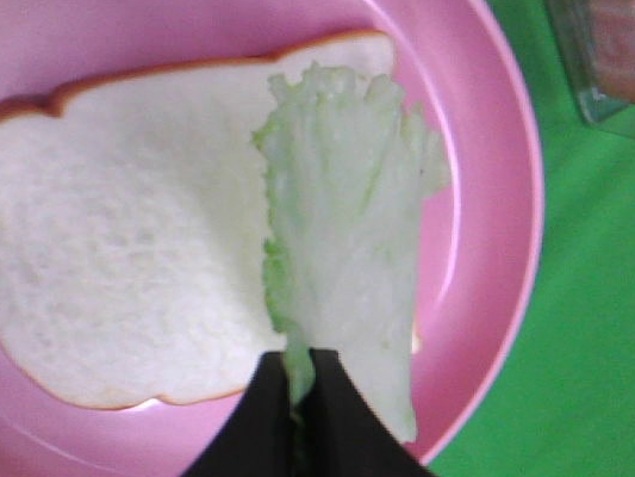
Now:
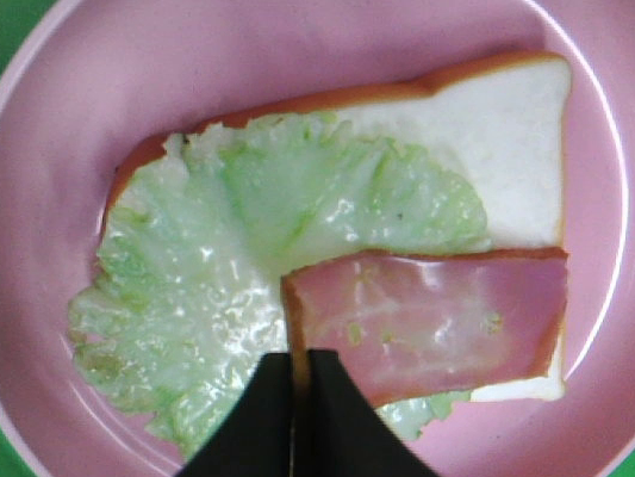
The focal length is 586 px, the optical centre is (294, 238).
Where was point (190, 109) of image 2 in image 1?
[45, 74]
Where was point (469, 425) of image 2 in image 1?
hidden
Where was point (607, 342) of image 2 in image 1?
[454, 301]
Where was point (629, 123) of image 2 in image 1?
[449, 96]
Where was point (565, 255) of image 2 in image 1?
hidden
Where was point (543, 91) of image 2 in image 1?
[372, 62]
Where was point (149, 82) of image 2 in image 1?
[2, 45]
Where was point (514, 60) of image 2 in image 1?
[346, 36]
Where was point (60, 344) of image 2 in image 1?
out of view
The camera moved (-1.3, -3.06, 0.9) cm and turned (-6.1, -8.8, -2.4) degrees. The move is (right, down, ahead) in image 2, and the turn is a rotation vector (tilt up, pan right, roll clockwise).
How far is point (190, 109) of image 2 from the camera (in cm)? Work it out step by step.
In image 1: (45, 74)
Lens distortion: small
With the camera's turn undone = (45, 74) rotated by (6.1, 8.8, 2.4) degrees = (147, 6)
Disparity in y = 6 - 109 = -103 px
Pixels from centre = 6 - 238 = -232 px
Depth = (focal length * move down - pixels from centre * move ahead) / disparity = (586 * (-3.06) - (-232) * 0.9) / (-103) = (-1793.16 - (-208.8)) / (-103) = -1584.36 / (-103) = 15.4 cm
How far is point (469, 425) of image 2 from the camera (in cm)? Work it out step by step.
In image 1: hidden, so can't triangulate
Estimated depth ~ 20.7 cm
